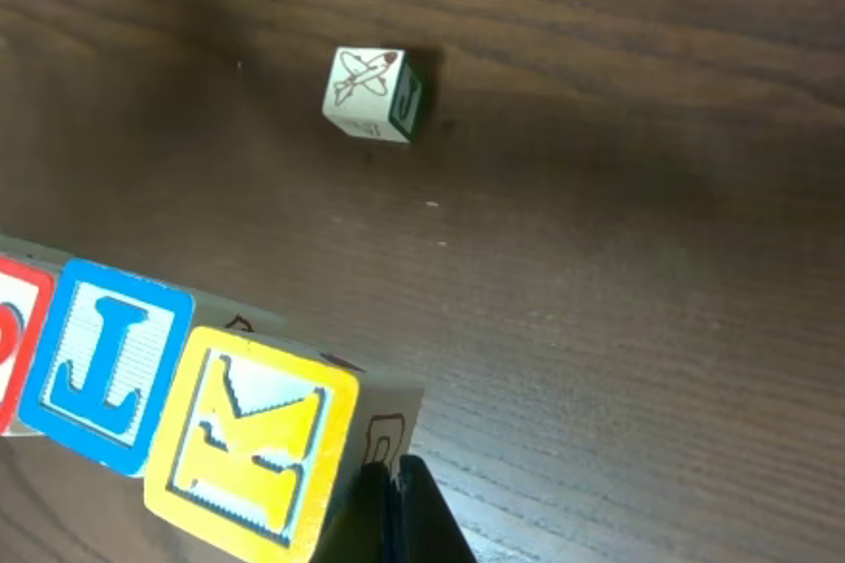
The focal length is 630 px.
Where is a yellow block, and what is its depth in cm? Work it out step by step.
Location: (254, 427)
Endpoints: (216, 545), (283, 350)
Size in the image = sqrt((283 - 216)^2 + (545 - 350)^2) = 206 px
Physical size ≈ 2.8 cm
Distance = focal length * physical size / size in the image = 630 * 2.8 / 206 = 8.6 cm
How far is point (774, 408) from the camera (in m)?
0.210
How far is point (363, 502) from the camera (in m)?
0.080
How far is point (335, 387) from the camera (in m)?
0.084
